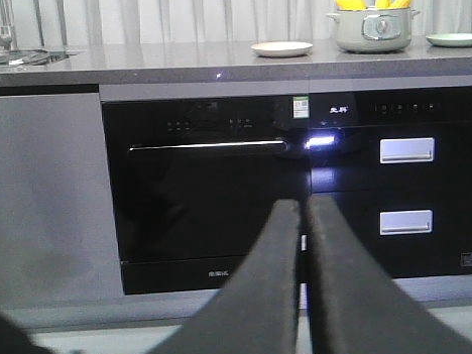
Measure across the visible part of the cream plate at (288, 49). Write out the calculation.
True size ≈ 17.8 cm
Edges: (252, 49), (310, 49)
Size in pixels = 310 − 252 = 58 px
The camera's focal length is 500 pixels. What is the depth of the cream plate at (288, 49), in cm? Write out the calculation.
Distance = focal length × true size / size in pixels = 500 × 17.8 / 58 = 153.4 cm
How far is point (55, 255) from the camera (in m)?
1.492
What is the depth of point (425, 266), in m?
1.623
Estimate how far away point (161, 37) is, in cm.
202.1
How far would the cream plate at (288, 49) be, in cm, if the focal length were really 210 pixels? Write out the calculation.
Distance = focal length × true size / size in pixels = 210 × 17.8 / 58 = 64.4 cm
